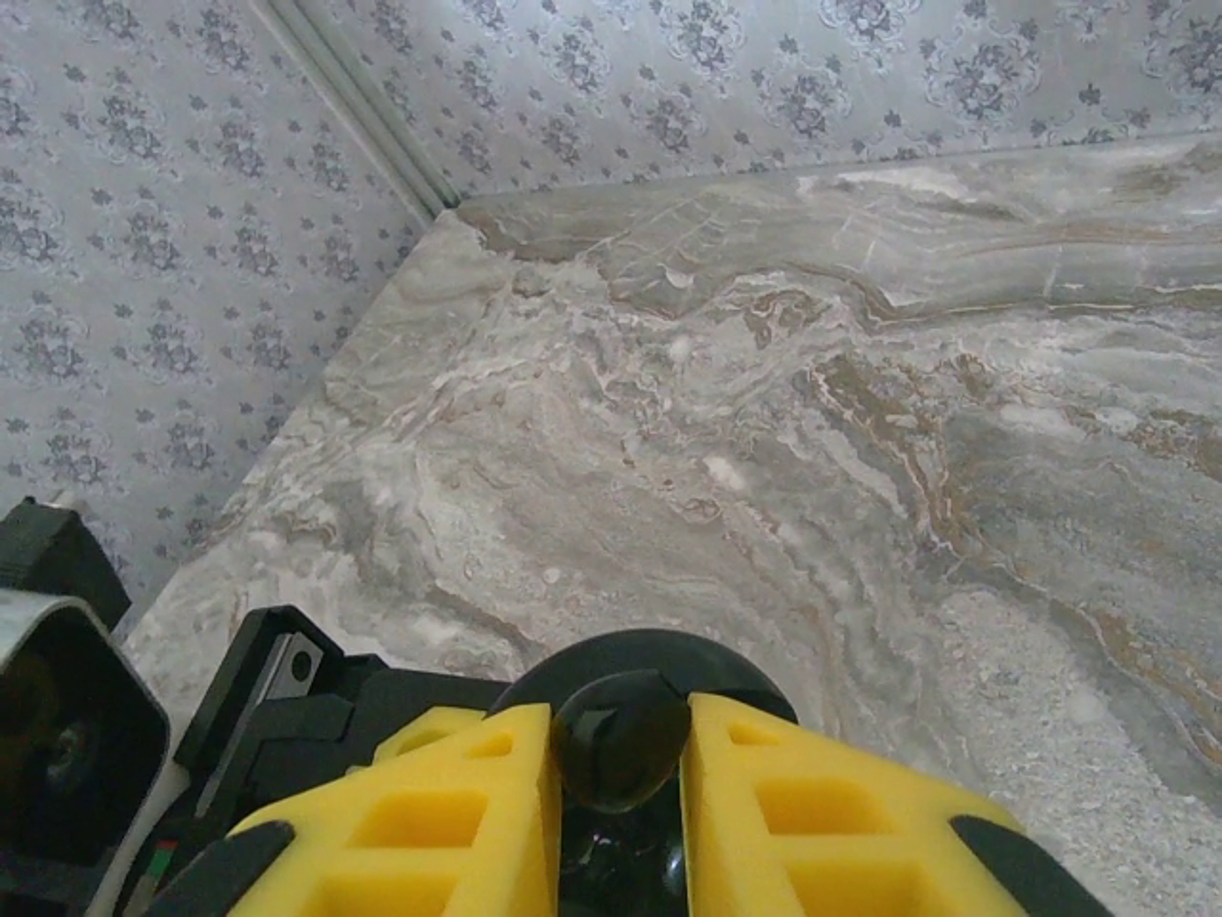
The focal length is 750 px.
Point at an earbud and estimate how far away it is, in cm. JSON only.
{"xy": [617, 736], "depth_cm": 8.0}
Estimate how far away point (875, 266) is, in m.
0.459
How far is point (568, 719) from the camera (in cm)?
8.2
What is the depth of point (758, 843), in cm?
6.0
